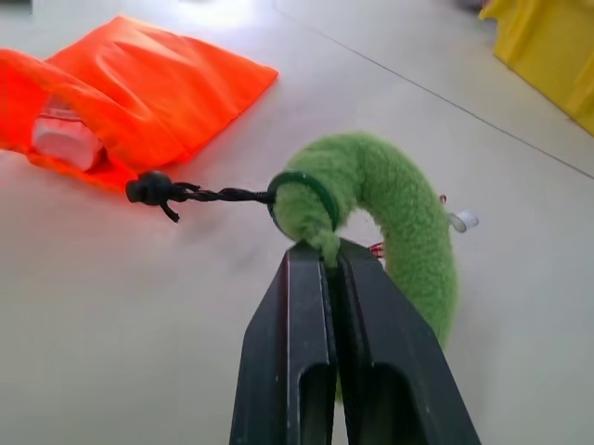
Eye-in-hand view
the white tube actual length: 0.044 m
